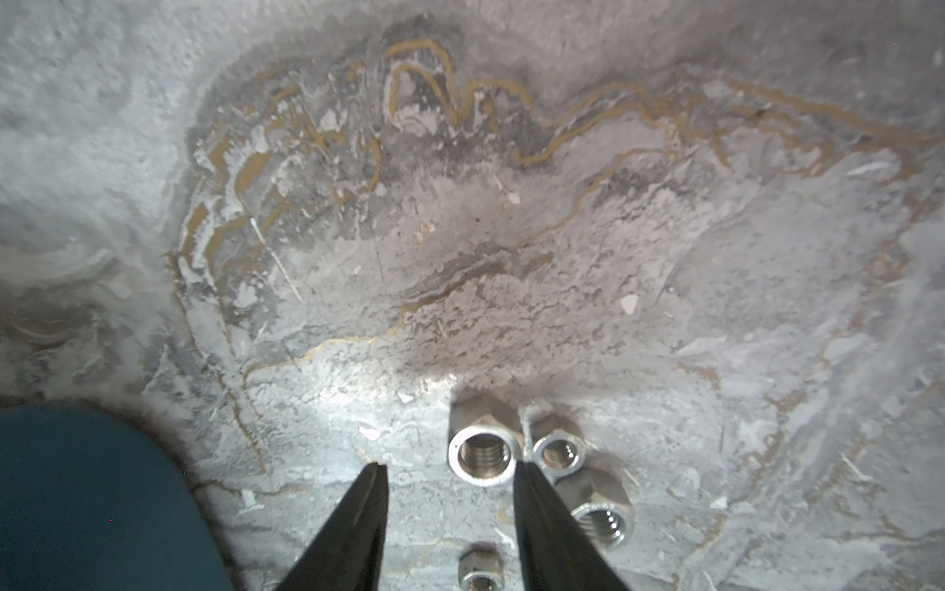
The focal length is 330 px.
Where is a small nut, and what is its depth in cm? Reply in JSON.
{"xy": [481, 567], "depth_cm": 12.7}
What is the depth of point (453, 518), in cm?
12.6
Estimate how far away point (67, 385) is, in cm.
11.4
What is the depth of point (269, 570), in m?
0.138
